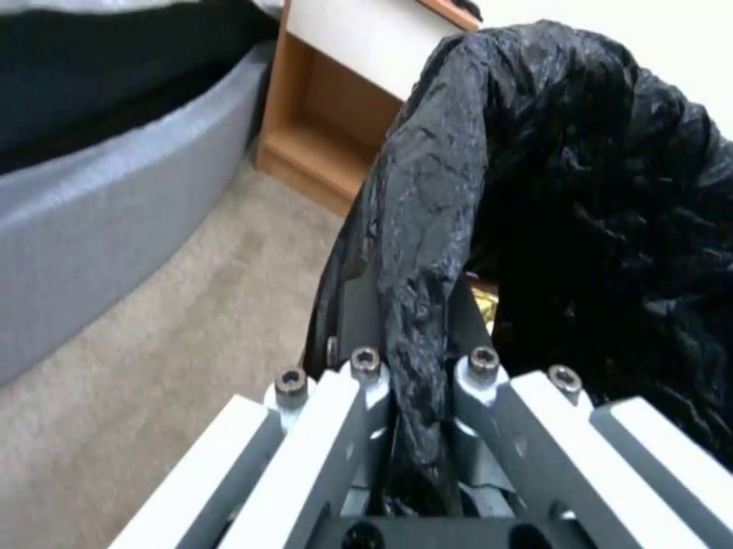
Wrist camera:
what's the real distance the spot at pixel column 170, row 148 to the spot at pixel column 660, row 147
Reply in plain English.
=> Approximately 59.0 centimetres.
Tell me how far into the scene the spot at pixel column 101, row 410 sits, measured from the camera. Reply in plain English.
=> Roughly 47.1 centimetres from the viewpoint.
What is the depth separation between the spot at pixel column 398, row 356 and the spot at pixel column 544, row 65, the farther of the two? Reply in plain English.
=> 5.3 centimetres.
Judging by depth only, is the spot at pixel column 660, row 147 nearer to the viewer than the spot at pixel column 438, row 62? Return a boolean.
=> False
